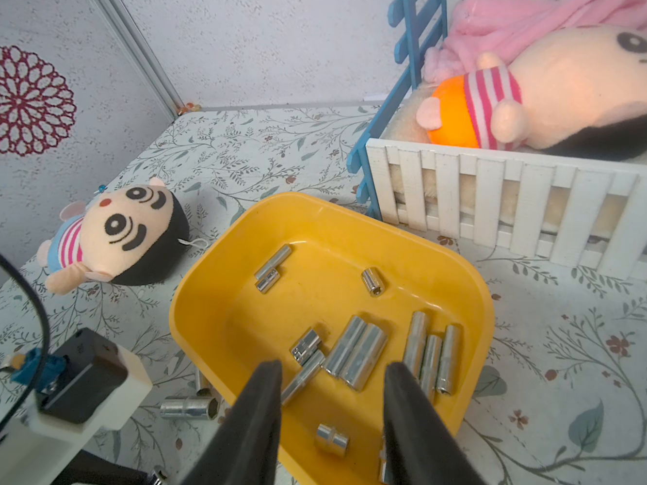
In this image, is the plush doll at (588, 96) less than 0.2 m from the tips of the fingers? no
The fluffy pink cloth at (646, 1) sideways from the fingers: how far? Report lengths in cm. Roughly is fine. right 25 cm
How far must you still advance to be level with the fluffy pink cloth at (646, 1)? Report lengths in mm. 234 mm
